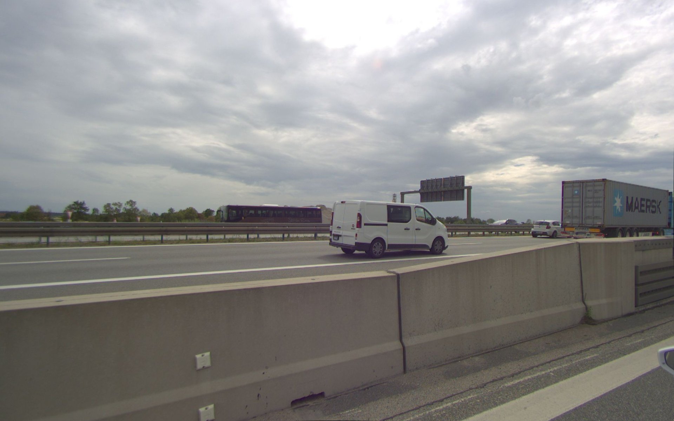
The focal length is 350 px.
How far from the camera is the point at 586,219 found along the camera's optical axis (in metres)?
21.0

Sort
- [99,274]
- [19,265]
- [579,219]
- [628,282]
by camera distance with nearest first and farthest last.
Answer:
[628,282]
[99,274]
[19,265]
[579,219]

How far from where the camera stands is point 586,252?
5273 millimetres

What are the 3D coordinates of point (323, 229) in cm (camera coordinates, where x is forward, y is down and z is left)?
(1073, 50, 50)

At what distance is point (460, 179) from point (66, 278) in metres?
59.3

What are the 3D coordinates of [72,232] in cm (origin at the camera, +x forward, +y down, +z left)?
(1376, 72, 1065)

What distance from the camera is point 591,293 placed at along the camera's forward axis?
523 centimetres

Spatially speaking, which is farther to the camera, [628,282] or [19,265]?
[19,265]

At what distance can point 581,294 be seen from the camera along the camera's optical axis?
513 centimetres

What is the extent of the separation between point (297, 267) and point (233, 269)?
1.59 m

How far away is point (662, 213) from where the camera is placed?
27.9m

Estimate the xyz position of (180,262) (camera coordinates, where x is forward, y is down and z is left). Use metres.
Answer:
(9.36, 1.30, 4.31)

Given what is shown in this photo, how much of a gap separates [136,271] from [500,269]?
25.6 feet

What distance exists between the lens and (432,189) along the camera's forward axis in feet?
212

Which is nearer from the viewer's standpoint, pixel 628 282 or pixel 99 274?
pixel 628 282

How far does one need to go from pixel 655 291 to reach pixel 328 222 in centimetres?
774

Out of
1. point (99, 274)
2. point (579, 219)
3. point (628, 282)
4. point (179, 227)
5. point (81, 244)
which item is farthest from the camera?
point (579, 219)

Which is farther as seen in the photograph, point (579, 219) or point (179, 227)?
point (579, 219)

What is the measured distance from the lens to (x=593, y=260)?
529 cm

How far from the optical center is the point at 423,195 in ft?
218

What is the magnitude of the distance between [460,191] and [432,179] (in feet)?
22.3

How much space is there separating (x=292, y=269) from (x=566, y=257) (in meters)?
5.88

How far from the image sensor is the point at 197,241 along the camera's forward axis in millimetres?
15538
